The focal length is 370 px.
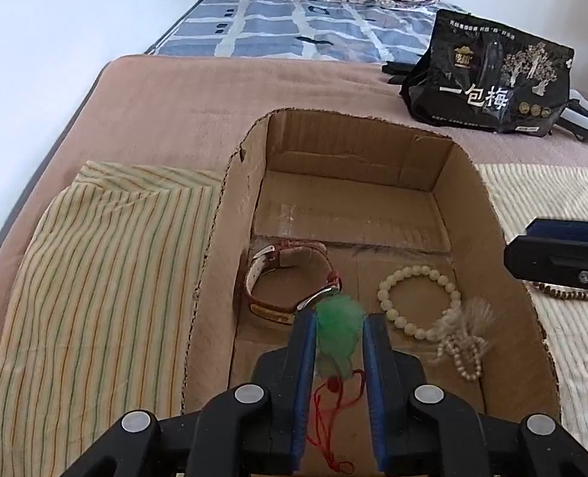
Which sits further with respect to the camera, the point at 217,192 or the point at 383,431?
the point at 217,192

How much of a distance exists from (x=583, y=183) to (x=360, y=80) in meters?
0.34

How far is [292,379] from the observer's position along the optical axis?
0.284ft

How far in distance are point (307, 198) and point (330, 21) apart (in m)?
0.66

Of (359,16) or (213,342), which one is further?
(359,16)

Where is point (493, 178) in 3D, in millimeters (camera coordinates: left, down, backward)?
(-213, -65, -352)

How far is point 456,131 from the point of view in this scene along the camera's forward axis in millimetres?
418

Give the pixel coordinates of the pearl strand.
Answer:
(465, 341)

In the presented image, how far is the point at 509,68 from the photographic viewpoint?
37.7cm

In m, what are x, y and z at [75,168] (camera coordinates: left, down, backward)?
(0.219, -0.067, -0.315)

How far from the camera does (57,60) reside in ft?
1.08

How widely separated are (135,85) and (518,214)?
48.2cm

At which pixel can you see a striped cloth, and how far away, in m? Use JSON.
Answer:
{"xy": [97, 308], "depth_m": 0.219}

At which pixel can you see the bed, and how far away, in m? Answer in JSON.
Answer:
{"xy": [168, 104], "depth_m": 0.405}

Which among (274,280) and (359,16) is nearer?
(274,280)

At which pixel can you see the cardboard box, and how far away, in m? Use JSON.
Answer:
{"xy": [521, 308], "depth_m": 0.179}

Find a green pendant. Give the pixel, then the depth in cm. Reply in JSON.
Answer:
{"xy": [337, 335], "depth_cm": 11.9}

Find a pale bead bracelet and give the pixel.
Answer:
(420, 299)

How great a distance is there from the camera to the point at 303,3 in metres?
0.88

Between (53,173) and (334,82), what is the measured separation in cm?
37.5

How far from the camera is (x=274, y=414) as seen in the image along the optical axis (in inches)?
3.01

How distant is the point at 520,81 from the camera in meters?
0.39

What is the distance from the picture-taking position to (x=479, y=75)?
1.251ft
